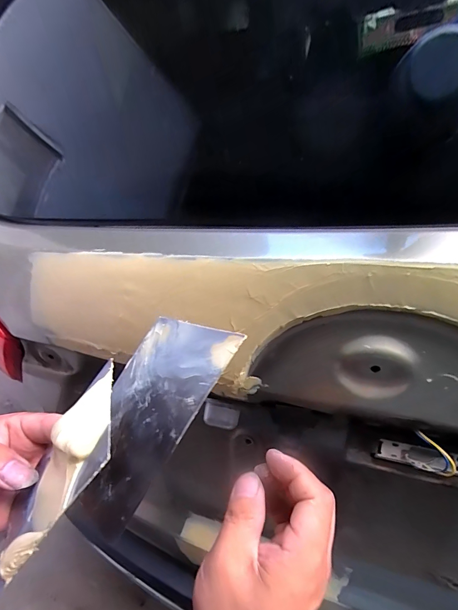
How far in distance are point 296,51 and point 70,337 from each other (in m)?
0.809

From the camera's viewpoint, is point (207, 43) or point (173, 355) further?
point (207, 43)

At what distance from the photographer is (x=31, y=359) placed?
43.1 centimetres

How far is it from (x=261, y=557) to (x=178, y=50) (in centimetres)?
93.1

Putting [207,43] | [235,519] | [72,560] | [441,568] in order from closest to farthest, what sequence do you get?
1. [235,519]
2. [441,568]
3. [207,43]
4. [72,560]

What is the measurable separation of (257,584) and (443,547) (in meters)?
0.268

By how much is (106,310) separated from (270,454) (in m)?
0.201

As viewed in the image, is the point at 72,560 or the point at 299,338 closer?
the point at 299,338

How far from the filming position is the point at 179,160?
3.729ft

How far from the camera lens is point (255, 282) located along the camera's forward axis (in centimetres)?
25.3

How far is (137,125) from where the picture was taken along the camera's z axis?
104.3 cm

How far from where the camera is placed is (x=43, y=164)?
103.0 cm

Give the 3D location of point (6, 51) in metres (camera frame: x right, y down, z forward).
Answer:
(-0.459, -0.484, 0.853)

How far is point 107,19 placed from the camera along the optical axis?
772 millimetres

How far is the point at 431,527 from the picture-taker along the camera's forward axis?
300 mm

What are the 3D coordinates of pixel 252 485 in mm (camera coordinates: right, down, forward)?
(15, 120, 200)

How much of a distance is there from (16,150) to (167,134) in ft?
1.287

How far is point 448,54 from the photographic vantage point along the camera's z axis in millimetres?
191

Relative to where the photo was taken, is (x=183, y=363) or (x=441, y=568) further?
(x=441, y=568)

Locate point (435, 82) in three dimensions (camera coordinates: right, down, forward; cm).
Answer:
(9.3, -9.2, 19.0)

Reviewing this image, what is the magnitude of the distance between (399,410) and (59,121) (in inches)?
44.44

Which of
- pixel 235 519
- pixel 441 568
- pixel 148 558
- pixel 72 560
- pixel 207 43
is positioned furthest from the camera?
pixel 72 560

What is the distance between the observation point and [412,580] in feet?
1.027
